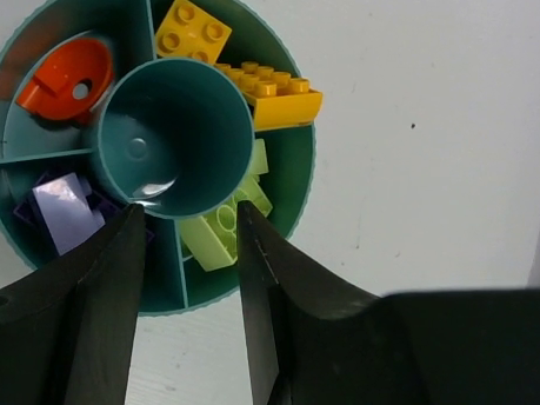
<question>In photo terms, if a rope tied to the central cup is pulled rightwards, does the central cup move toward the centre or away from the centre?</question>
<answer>Toward the centre</answer>
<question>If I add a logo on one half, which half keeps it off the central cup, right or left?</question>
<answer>Right</answer>
